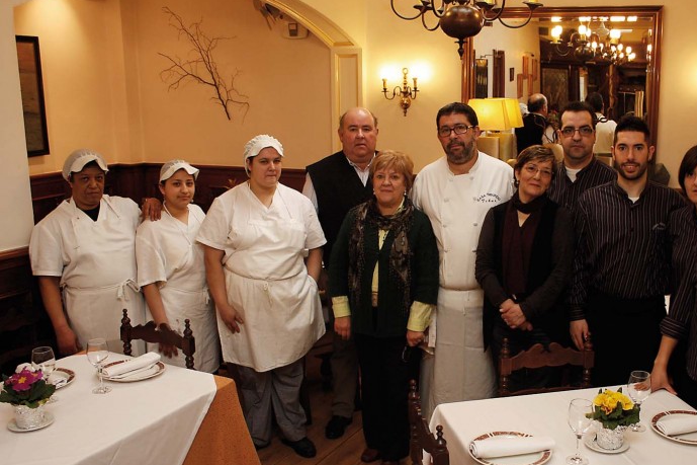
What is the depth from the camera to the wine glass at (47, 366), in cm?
230.9
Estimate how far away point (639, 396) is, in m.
2.102
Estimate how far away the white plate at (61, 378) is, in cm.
246.5
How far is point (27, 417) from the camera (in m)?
2.104
